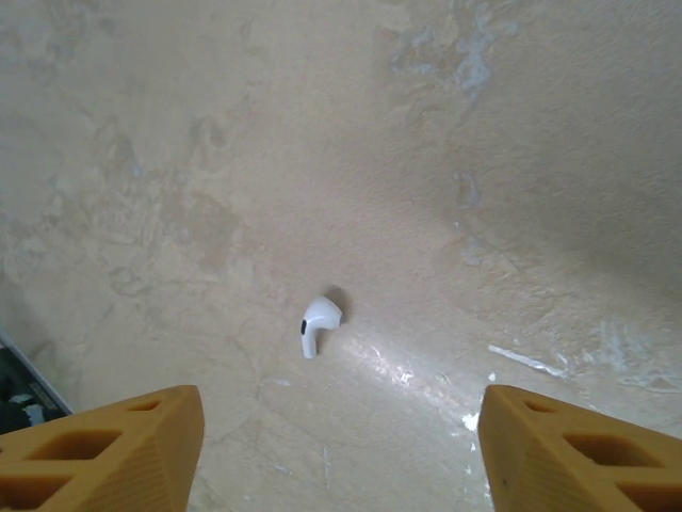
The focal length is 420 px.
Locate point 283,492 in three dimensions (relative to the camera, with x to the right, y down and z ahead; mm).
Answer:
(-29, 126, 220)

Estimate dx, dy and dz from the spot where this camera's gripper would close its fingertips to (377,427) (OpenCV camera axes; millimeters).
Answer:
(17, 43, 92)

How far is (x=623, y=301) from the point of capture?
0.13 meters

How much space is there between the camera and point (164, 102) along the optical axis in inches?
10.11

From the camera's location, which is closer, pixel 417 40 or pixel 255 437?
pixel 417 40

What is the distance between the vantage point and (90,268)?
319mm

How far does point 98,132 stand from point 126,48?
64 millimetres

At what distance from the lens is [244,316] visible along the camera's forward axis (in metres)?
0.23

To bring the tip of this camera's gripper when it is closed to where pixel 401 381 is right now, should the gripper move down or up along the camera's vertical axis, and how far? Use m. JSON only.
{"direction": "down", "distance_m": 0.020}

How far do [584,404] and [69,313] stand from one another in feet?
1.20

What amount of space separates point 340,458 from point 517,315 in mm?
109

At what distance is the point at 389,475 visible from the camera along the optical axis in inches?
7.24

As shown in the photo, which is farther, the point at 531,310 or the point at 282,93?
the point at 282,93

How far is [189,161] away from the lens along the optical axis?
0.25 meters

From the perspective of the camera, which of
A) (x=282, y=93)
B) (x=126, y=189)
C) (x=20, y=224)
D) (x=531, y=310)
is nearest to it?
(x=531, y=310)

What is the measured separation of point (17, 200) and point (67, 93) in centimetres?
13.0

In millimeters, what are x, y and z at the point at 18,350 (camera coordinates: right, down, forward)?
(-313, 95, 407)

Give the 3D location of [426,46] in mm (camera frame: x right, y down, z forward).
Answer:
(35, -81, 164)

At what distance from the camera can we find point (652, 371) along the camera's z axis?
130 mm

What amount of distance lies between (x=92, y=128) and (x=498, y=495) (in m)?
0.34

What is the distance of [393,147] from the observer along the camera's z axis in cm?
17.4

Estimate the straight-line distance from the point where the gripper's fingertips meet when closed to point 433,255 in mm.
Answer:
89

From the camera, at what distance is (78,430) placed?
0.236ft

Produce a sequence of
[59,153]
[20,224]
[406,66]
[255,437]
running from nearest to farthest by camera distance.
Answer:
[406,66], [255,437], [59,153], [20,224]

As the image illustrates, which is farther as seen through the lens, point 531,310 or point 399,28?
point 399,28

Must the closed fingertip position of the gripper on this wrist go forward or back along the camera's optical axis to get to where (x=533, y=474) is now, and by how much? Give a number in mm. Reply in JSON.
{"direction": "back", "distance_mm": 24}

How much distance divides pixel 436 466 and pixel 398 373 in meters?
0.04
